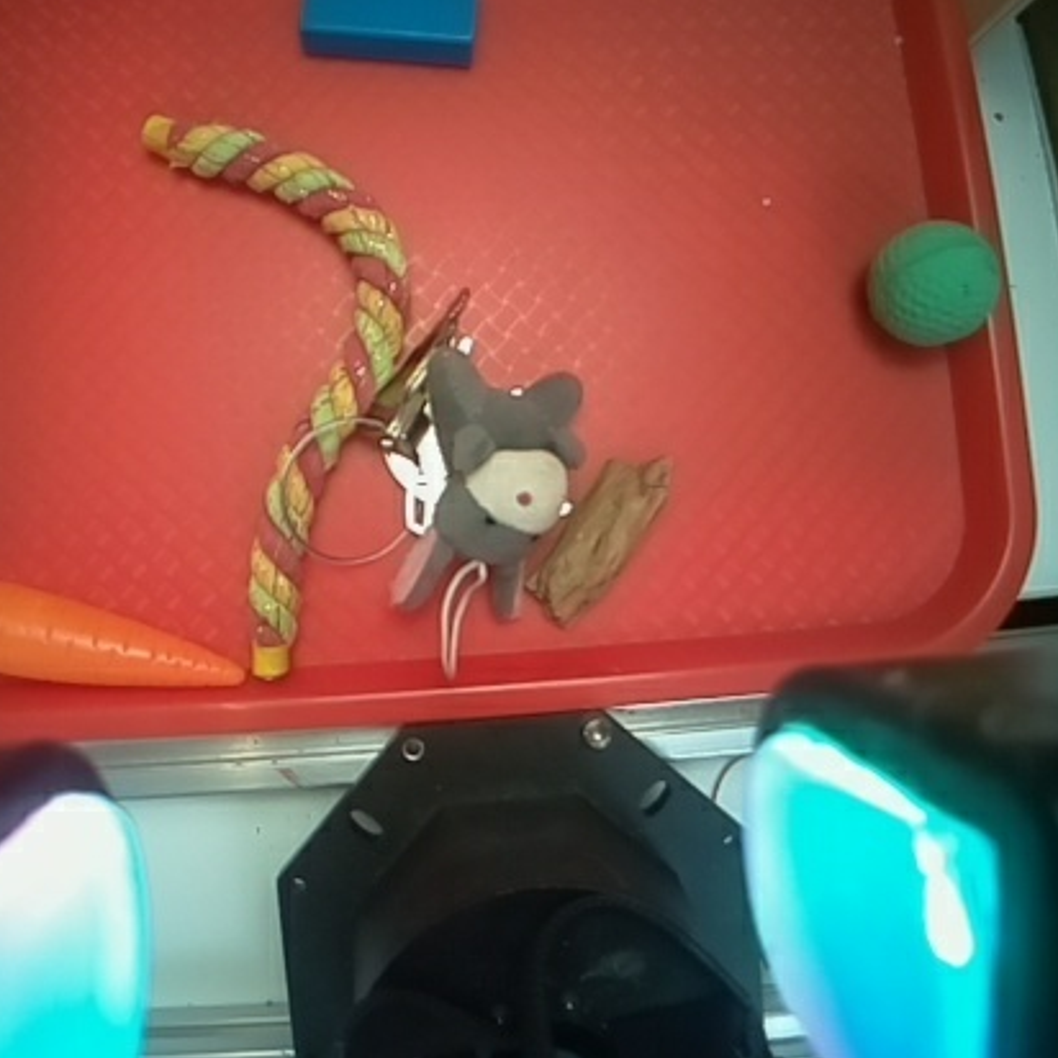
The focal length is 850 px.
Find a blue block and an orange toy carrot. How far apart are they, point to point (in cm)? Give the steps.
Blue block: pixel (389, 11), depth ~ 30.1 cm
Orange toy carrot: pixel (88, 633), depth ~ 28.2 cm
Offset across the image ~ 24.3 cm
Depth offset = 30.1 - 28.2 = 1.9 cm
Distance = sqrt(offset across the image**2 + depth offset**2) = sqrt(24.3**2 + 1.9**2) = 24.4 cm
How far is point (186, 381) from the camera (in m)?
0.30
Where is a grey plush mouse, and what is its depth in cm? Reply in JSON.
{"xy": [491, 481], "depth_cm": 27.4}
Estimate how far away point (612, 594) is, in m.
0.30
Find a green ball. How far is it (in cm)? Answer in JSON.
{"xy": [933, 286], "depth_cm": 28.3}
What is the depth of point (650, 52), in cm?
31.4
